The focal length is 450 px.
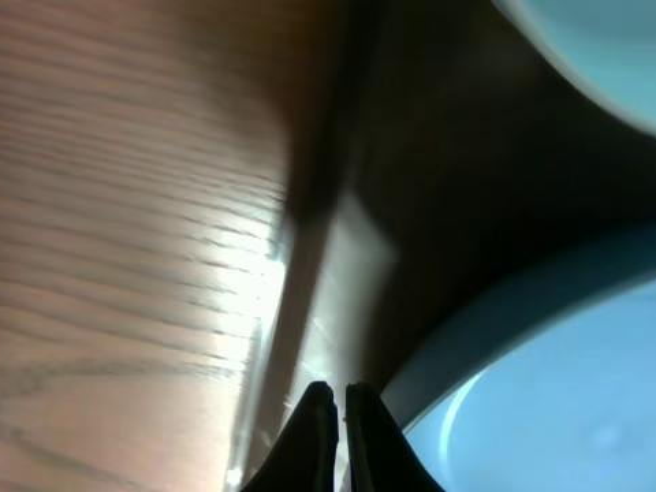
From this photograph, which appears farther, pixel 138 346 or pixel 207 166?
pixel 138 346

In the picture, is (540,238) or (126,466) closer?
(540,238)

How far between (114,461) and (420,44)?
180 mm

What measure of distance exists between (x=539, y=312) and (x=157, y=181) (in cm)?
11.4

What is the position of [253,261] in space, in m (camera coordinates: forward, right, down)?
(0.134, -0.022, 0.005)

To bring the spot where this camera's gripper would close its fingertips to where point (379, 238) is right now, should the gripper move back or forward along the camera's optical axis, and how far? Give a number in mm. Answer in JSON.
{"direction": "forward", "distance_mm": 35}

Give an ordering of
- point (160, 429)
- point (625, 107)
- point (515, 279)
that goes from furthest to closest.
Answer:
point (160, 429) > point (515, 279) > point (625, 107)

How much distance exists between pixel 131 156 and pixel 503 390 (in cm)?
14.2

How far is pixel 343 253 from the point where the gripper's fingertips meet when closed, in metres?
0.05

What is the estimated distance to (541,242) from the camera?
5.15 inches

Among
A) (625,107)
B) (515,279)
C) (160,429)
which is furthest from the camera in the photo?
(160,429)

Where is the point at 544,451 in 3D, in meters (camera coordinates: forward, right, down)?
(0.167, 0.083, 0.079)

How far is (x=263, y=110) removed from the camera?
0.380ft

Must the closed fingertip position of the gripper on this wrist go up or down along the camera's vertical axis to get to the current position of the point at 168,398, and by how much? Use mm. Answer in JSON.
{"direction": "down", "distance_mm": 20}

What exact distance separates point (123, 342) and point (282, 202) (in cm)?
7.3

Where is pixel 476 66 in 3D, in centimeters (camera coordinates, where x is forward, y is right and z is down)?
(11.0, 3.7, -4.5)

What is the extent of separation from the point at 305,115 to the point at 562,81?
0.221 ft

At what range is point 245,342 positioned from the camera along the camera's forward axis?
0.15 m

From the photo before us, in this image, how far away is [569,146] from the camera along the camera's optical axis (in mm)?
119

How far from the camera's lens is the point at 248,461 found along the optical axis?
0.559 ft

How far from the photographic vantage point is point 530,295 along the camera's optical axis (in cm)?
12.6

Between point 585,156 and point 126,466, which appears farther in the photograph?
point 126,466

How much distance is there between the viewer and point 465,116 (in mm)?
116

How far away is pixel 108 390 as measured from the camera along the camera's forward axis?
0.512 ft

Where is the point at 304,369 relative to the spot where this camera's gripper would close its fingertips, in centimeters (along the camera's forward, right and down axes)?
(5.6, -1.0, 0.8)

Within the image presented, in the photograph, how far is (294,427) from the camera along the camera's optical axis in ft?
0.23

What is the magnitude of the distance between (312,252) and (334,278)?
0.01m
